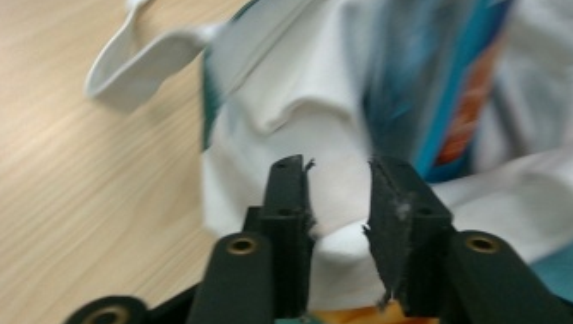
the surface at (93, 115) distance from viewpoint - 27.7cm
range to the surface at (9, 283) - 20.5cm
the surface at (88, 234) distance to camera - 21.9cm
the surface at (213, 283) observed depth - 6.1cm
depth at the surface at (40, 180) - 24.4cm
foreground pick, the surface at (45, 55) vs the surface at (124, 139) - the surface at (124, 139)
